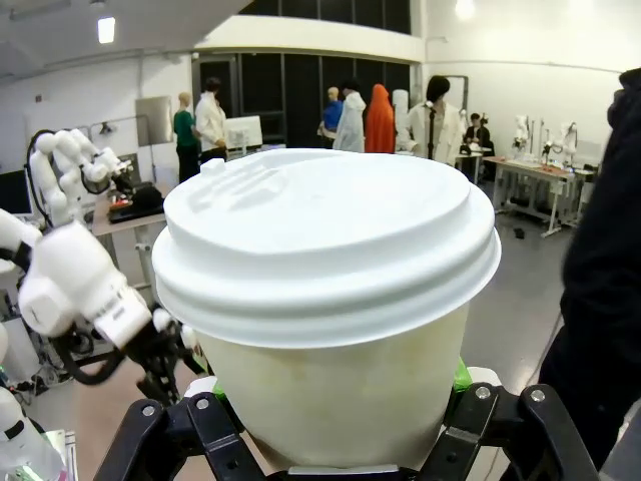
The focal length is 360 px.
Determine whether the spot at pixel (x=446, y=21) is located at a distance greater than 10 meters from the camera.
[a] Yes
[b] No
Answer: b
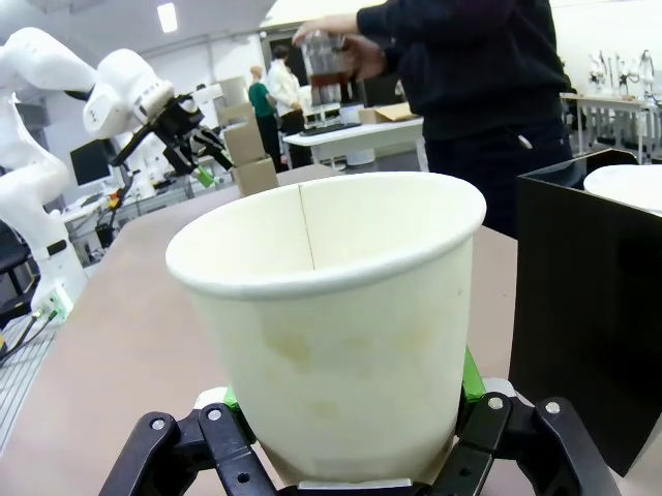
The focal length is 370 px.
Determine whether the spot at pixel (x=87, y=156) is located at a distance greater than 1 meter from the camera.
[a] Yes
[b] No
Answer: a
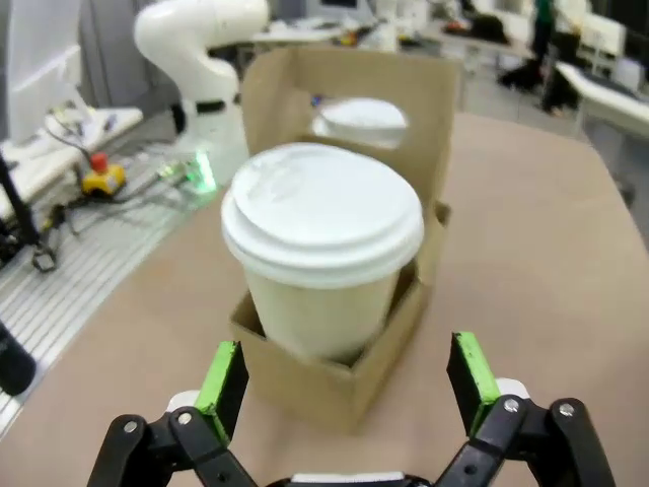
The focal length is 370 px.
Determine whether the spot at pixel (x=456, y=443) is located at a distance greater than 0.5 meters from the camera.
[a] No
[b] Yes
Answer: a
